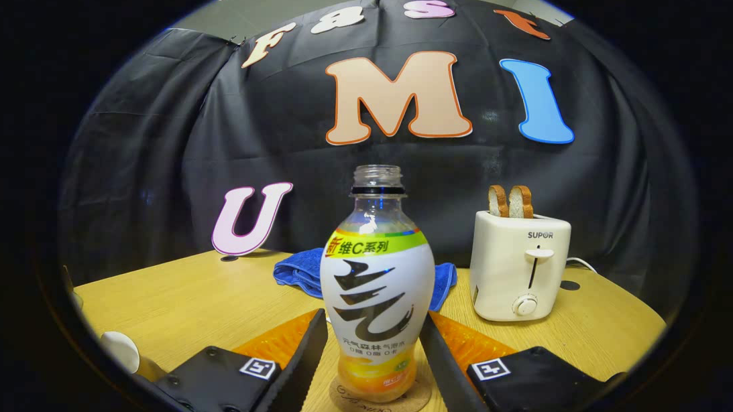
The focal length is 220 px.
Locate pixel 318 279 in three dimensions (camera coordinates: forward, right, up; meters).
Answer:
(0.393, -0.097, -0.163)

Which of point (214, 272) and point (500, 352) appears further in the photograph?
point (214, 272)

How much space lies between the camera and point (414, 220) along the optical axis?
0.546 metres

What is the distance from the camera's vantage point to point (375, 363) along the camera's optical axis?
0.333 feet

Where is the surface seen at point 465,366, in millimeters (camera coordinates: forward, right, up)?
(66, 46, -86)

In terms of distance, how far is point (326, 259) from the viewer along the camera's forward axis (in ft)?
0.346

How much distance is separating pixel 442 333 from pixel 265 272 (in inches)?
19.29

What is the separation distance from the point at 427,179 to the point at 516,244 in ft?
1.066

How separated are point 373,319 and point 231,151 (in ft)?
3.126

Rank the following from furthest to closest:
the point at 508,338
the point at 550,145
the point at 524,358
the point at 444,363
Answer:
the point at 550,145, the point at 508,338, the point at 444,363, the point at 524,358

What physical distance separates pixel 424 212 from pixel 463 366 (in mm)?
485

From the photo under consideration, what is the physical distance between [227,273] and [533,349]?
1.949 ft

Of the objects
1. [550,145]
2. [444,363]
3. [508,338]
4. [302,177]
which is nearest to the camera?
[444,363]

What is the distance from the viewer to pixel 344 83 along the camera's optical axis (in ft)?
1.698

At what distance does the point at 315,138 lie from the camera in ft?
2.030

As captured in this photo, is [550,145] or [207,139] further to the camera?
[207,139]

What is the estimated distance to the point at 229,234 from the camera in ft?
2.093

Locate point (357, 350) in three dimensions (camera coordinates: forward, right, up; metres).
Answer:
(0.102, -0.007, -0.098)

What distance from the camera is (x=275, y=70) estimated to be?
64.6 centimetres

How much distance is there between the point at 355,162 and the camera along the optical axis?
57.9 centimetres

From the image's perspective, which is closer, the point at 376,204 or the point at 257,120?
the point at 376,204

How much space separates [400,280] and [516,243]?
0.219 m

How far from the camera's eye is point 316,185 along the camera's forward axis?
2.148 ft
